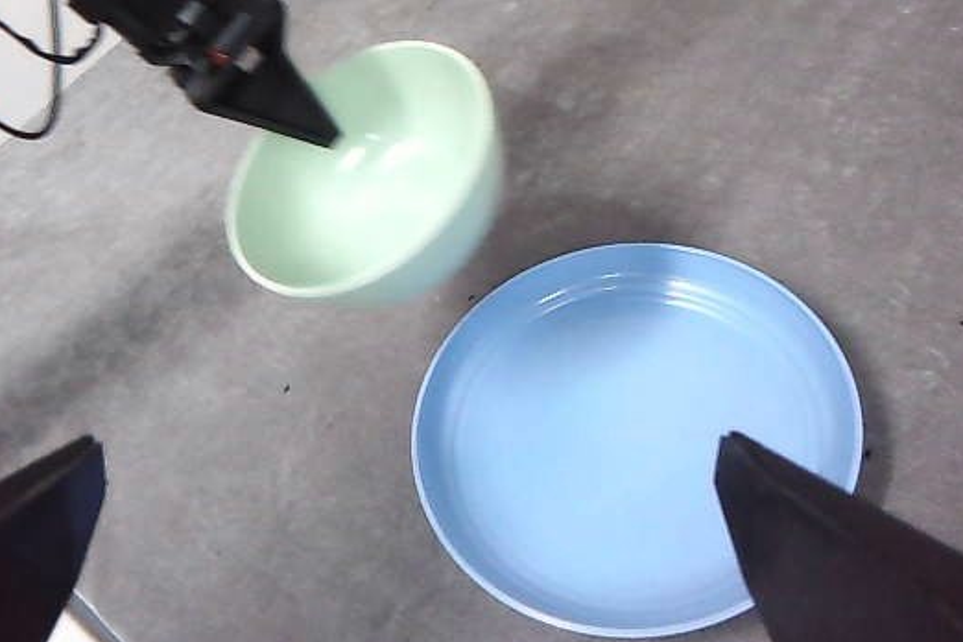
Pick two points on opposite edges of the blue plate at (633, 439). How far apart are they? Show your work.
Actual size ≈ 19.7 cm
Edges: (491, 594), (768, 278)
Size in pixels = √((768 − 491)² + (594 − 278)²) = 420 px
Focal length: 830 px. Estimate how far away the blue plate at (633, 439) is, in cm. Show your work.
Distance from the camera = focal length × actual size / size in pixels = 830 × 19.7 / 420 = 38.9 cm
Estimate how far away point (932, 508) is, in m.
0.337
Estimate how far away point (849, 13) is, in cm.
52.8
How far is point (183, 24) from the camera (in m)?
0.372
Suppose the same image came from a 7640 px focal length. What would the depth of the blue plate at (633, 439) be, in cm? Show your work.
Distance from the camera = focal length × actual size / size in pixels = 7640 × 19.7 / 420 = 358.4 cm
